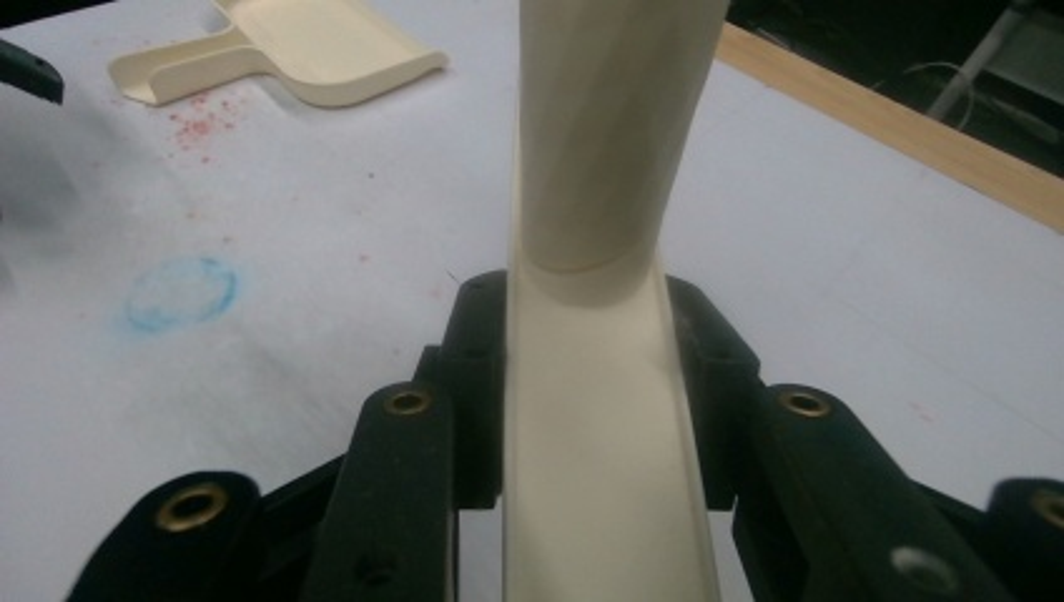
The real-world length of the handle at x=171, y=71 comes to approximately 0.086 m.
The depth of the dustpan at x=322, y=43 is 0.392 m.
